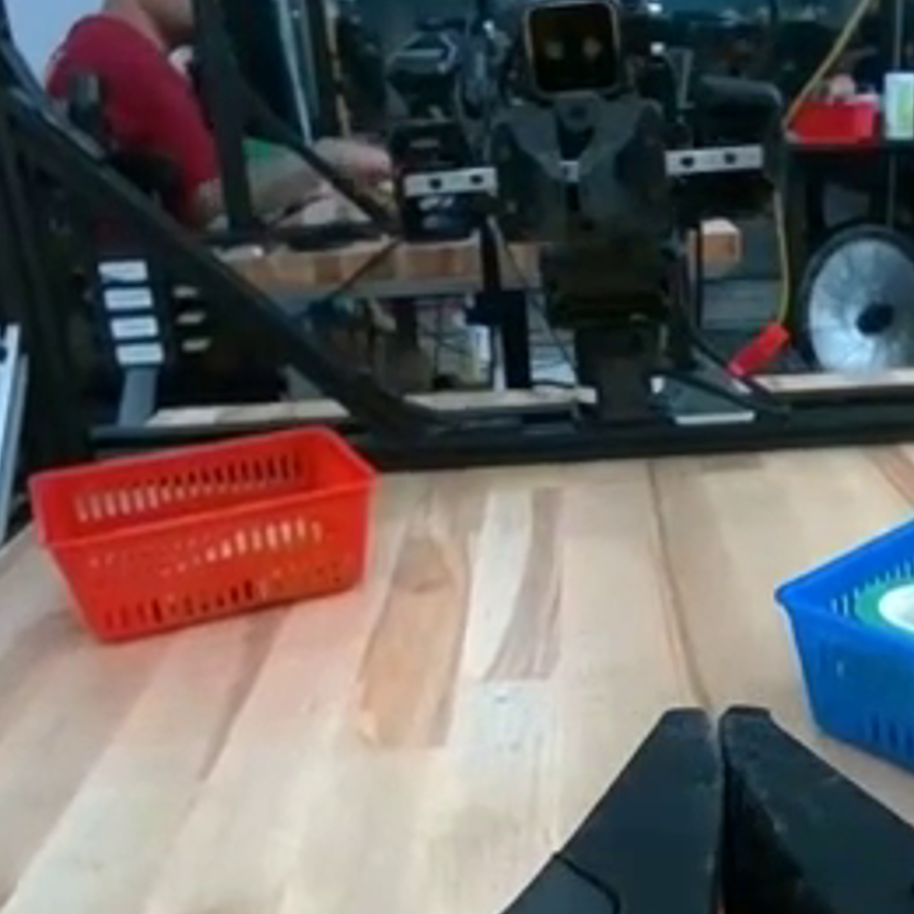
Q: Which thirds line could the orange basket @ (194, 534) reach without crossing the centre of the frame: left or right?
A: left
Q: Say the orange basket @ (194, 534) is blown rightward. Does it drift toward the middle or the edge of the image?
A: the middle
